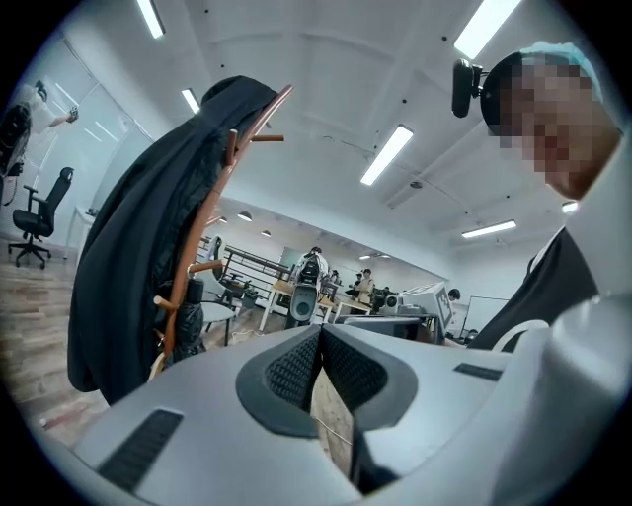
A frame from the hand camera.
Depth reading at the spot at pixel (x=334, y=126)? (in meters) 2.21 m.
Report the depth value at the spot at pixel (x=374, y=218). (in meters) 3.53 m.
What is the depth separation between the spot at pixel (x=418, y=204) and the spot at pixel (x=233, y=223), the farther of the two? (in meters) 1.19 m.
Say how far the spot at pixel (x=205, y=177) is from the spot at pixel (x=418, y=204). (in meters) 4.06 m.
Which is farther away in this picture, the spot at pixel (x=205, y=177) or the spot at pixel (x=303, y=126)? The spot at pixel (x=303, y=126).
